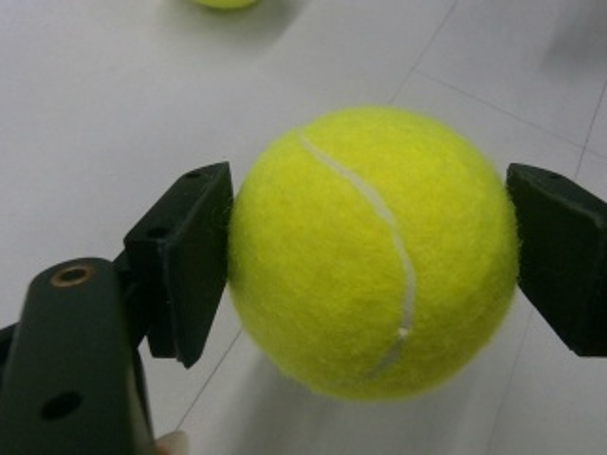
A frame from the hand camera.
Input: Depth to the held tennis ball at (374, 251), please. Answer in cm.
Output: 8.0
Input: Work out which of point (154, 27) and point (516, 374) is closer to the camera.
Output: point (516, 374)
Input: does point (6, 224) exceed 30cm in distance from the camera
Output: no
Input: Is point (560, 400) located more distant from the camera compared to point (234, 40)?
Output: no
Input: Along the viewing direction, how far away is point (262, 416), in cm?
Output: 13.4
